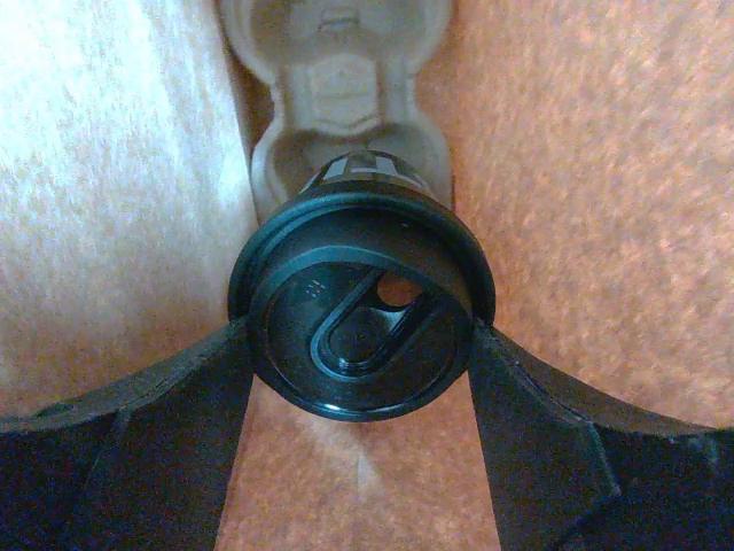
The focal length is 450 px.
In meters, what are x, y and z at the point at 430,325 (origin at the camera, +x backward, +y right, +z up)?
(-0.138, 0.017, -0.016)

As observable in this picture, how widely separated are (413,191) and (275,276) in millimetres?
50

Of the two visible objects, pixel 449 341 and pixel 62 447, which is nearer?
pixel 62 447

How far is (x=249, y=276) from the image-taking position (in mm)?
145

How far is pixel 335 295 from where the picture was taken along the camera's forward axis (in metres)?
0.14

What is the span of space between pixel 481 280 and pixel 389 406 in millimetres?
52

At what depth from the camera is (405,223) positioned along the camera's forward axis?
0.462ft

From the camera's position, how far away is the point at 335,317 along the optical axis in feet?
0.46

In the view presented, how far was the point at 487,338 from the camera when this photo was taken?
130 mm

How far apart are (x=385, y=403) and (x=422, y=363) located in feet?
0.06

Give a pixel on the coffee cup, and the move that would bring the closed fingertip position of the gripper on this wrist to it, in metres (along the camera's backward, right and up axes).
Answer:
(360,311), offset (0.008, 0.001, 0.006)

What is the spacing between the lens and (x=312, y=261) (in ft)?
0.42

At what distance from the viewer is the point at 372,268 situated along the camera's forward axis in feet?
0.44

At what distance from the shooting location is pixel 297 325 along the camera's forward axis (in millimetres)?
144

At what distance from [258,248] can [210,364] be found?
54 millimetres

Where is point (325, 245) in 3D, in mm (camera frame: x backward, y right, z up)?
(-128, -14, 8)

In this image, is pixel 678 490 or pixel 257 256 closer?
pixel 678 490
